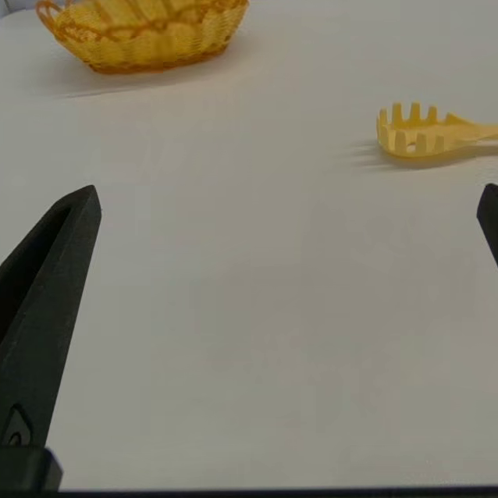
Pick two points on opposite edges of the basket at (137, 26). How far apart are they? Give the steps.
Real size: about 15.9 cm
Edges: (55, 38), (247, 3)
Size in pixels = sqrt((247 - 55)^2 + (38 - 3)^2) = 195 px
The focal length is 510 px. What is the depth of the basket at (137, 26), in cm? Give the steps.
Depth = focal length * real size / size in pixels = 510 * 15.9 / 195 = 41.6 cm
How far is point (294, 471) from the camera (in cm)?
17.0
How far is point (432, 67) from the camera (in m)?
0.378
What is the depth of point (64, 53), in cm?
48.2
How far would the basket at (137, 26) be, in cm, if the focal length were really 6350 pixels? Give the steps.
Depth = focal length * real size / size in pixels = 6350 * 15.9 / 195 = 517.8 cm
